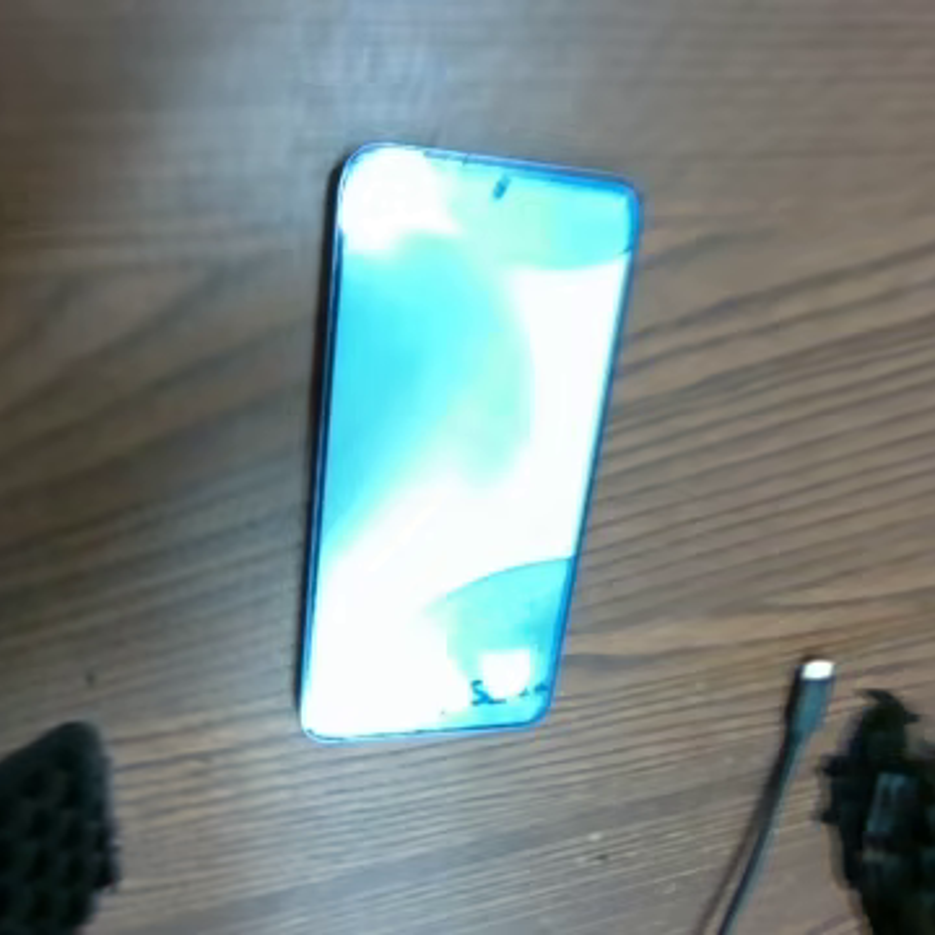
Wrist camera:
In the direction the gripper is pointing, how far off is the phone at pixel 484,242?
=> Around 12.6 cm.
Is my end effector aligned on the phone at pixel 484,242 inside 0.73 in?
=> No.
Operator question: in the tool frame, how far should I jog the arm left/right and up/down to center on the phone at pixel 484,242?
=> 0.9 cm right and 3.4 cm up.
